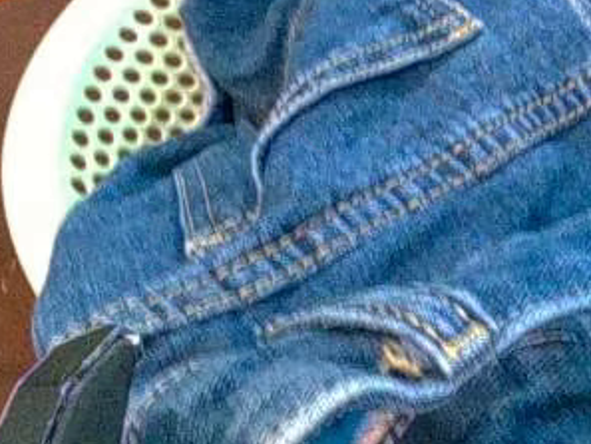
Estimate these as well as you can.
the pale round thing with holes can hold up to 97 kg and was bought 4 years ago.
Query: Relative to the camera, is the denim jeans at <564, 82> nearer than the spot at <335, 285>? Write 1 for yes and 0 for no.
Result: 0
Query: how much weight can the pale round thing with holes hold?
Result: it can hold up to 97 kg.
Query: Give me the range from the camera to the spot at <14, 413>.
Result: I'd say 0.089 metres.
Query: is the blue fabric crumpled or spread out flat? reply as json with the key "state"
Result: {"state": "crumpled"}
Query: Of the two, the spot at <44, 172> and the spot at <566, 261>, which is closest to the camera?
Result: The closer one is the spot at <566, 261>.
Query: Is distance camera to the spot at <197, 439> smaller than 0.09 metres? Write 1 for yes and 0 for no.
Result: 0
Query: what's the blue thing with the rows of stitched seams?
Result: a denim garment
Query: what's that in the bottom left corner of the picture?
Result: it's a dark gripper finger.
